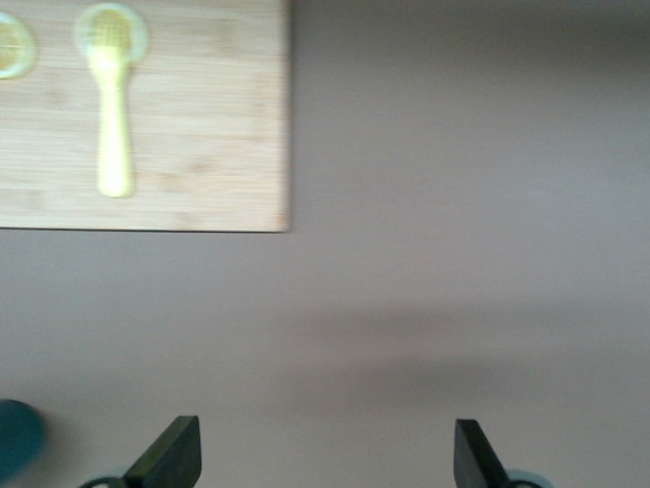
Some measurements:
Estimate the sideways and vertical offset of the handle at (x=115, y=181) from the gripper's line of sight.
[a] left by 228 mm, up by 116 mm
[b] left by 228 mm, down by 116 mm
[c] right by 228 mm, down by 116 mm
[d] right by 228 mm, up by 116 mm
Answer: [a]
Estimate the sideways and vertical offset of the cutting board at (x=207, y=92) from the gripper's line of sight.
[a] right by 140 mm, down by 205 mm
[b] right by 140 mm, up by 205 mm
[c] left by 140 mm, up by 205 mm
[d] left by 140 mm, down by 205 mm
Answer: [c]
Estimate how much forward motion is left before the fingertips draw level with the handle.
[a] 277 mm
[b] 167 mm
Answer: [a]
What is the depth gap between the gripper fingertips and the cutting board, along the approach direction only?
[a] 496 mm
[b] 173 mm
[c] 293 mm
Answer: [c]
